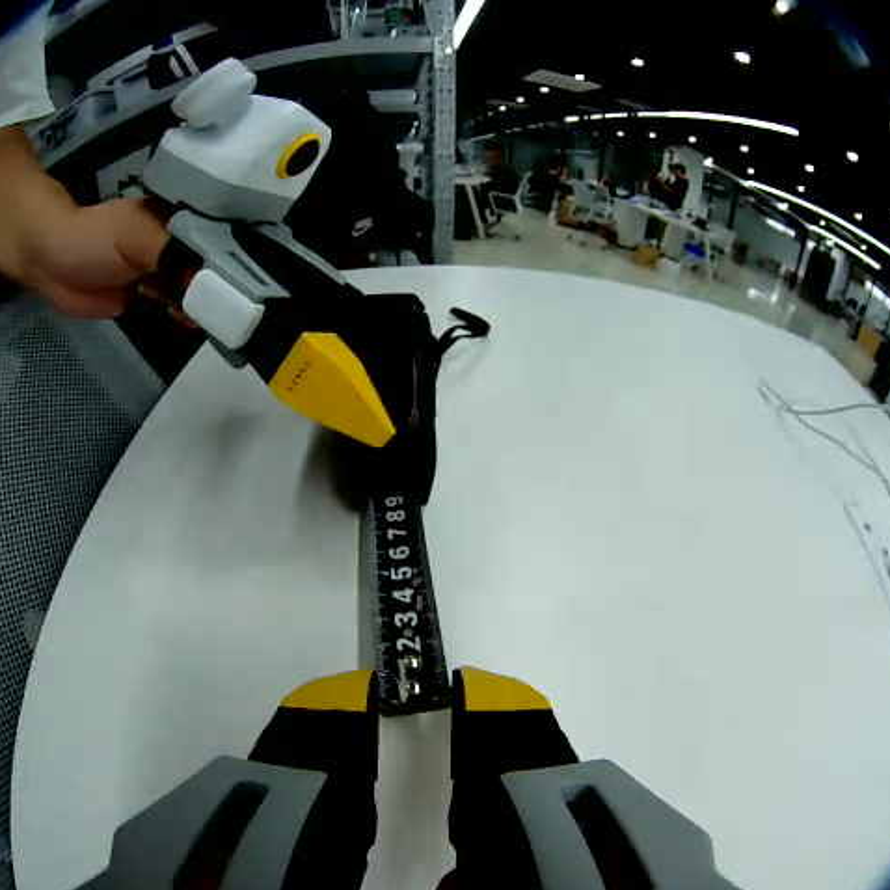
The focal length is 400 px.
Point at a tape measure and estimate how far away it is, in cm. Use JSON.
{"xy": [397, 578], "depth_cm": 13.9}
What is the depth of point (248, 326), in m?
0.12
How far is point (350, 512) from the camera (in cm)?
19.1
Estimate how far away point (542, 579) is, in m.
0.16
